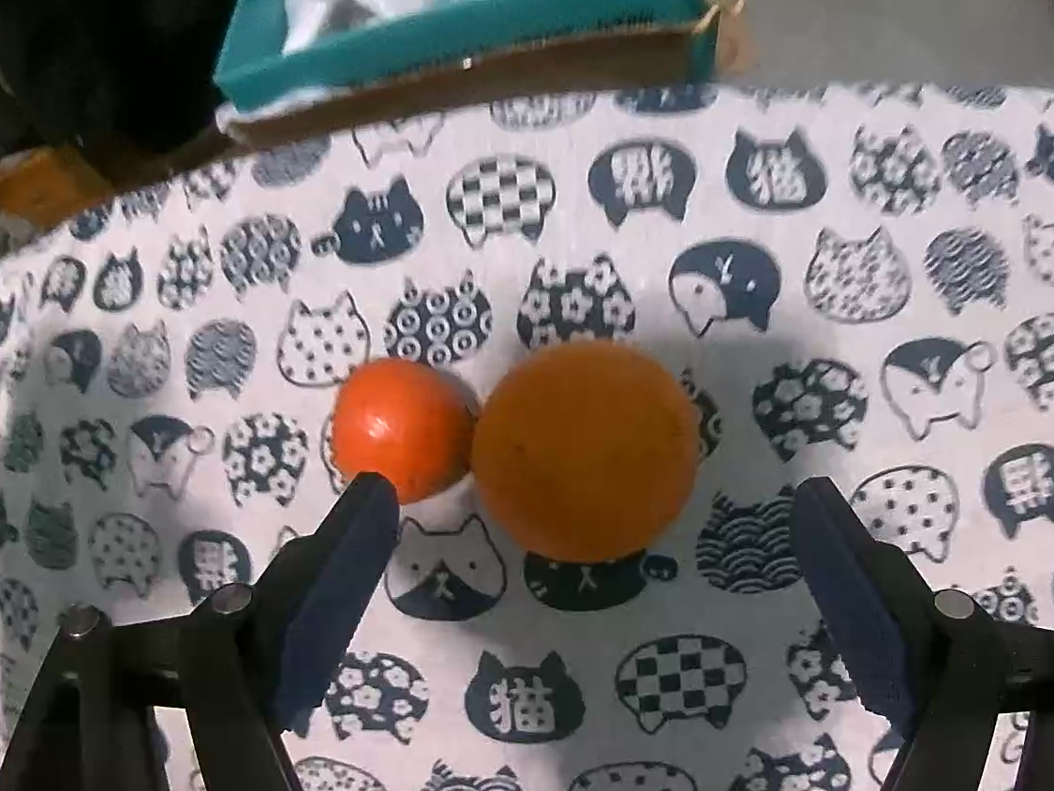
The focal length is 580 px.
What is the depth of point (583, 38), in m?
0.337
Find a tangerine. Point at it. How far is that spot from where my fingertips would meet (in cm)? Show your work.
Where the fingertips would meet: at (596, 492), depth ≈ 12.9 cm
Tangerine: at (582, 452), depth ≈ 13.9 cm
Ahead = object depth − fingertip depth = 13.9 − 12.9 = 1.0 cm
Right of the fingertips ≈ -0.3 cm
Down from the fingertips ≈ -0.7 cm
Distance = √(ahead² + right² + down²) = √(1.0² + (-0.3)² + (-0.7)²) = 1.3 cm
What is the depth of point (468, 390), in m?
0.198
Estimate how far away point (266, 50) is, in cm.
35.6
